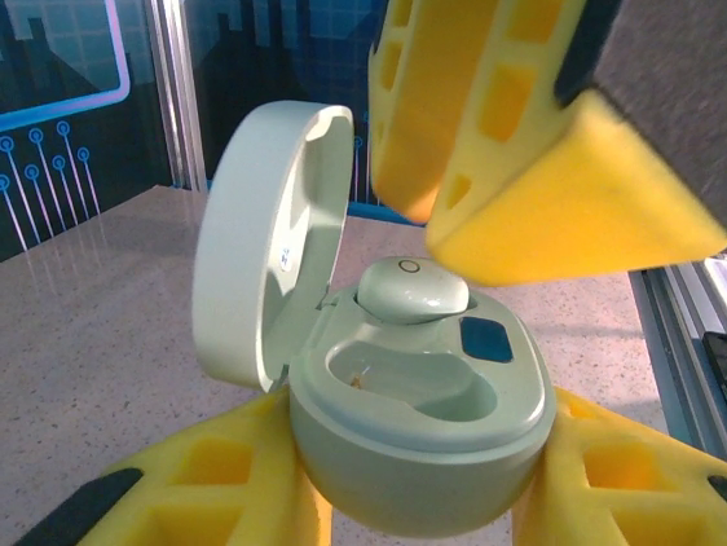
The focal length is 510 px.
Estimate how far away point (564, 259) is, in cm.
7.2
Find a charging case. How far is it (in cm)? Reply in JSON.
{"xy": [421, 422], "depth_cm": 6.1}
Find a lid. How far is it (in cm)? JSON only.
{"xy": [249, 325], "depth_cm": 7.0}
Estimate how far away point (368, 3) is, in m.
0.668
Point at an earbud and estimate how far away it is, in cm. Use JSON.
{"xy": [404, 290], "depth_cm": 9.1}
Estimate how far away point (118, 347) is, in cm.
45.0
